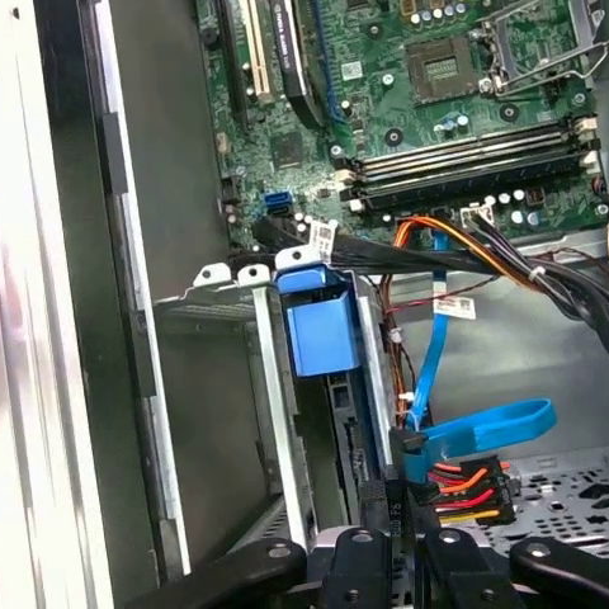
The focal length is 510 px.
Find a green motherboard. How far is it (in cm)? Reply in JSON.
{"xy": [400, 121], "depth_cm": 33.0}
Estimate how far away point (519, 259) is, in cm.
26.2
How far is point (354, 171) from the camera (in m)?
0.317
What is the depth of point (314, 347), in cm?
18.6
